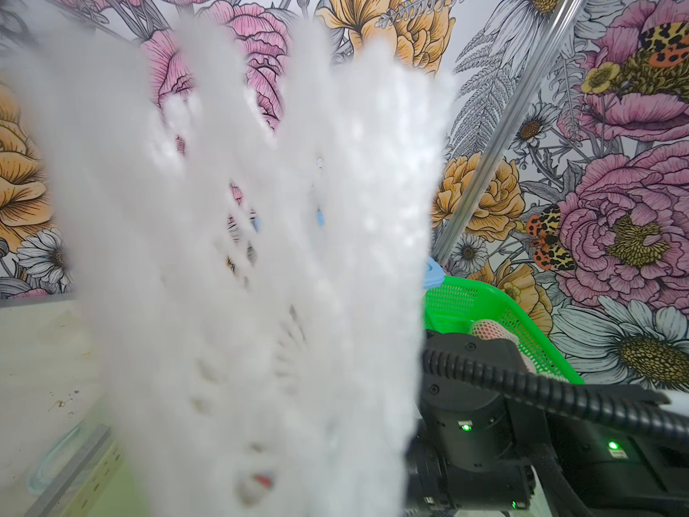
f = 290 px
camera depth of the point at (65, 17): 329 millimeters.
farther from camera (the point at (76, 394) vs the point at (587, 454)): The point at (76, 394).
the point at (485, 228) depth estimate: 938 millimeters.
